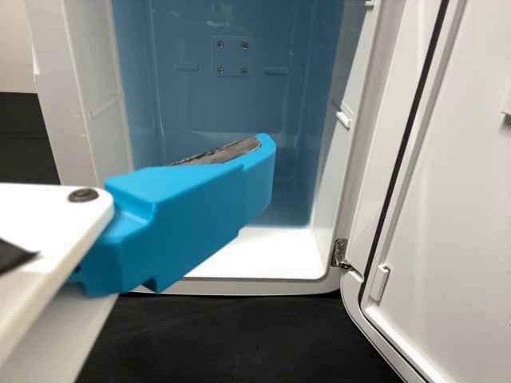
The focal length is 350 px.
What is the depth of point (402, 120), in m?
0.241
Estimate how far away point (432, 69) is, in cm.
21.7
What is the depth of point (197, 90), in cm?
45.2
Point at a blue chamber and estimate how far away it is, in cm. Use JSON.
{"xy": [219, 72], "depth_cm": 44.2}
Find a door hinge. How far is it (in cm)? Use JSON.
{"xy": [339, 261], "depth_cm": 32.6}
